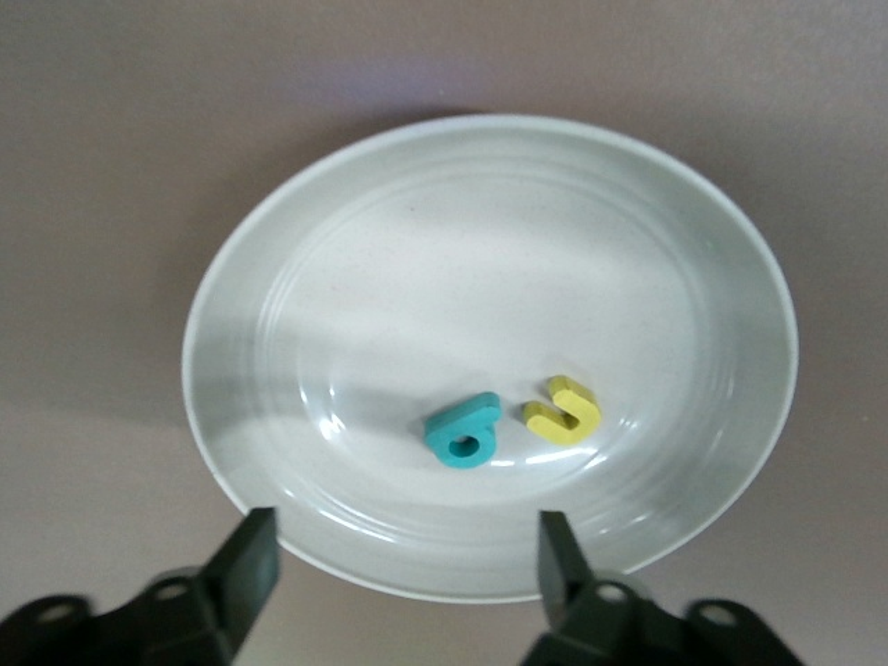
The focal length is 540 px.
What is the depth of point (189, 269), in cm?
17.6
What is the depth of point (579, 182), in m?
0.152
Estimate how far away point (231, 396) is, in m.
0.183
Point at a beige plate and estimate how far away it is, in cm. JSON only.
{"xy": [279, 278], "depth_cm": 16.6}
